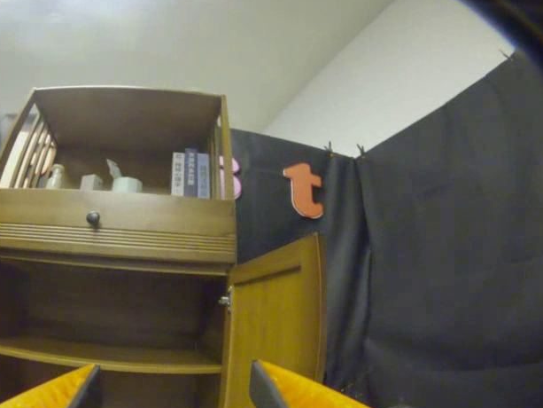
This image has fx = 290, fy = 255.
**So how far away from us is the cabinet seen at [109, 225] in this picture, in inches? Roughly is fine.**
roughly 17 inches

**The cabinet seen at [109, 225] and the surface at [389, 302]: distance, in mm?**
roughly 1007 millimetres

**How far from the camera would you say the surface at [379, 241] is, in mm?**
roughly 1153 millimetres

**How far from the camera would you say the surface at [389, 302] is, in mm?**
roughly 982 millimetres

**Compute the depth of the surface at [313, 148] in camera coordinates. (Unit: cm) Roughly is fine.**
roughly 145 centimetres

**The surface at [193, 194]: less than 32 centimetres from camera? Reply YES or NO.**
NO

